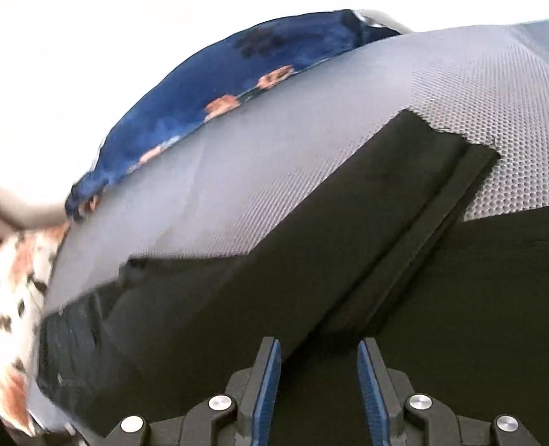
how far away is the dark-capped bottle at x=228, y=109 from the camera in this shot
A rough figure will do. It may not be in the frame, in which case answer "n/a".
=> n/a
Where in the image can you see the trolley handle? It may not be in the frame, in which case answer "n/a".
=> n/a
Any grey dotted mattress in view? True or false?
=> true
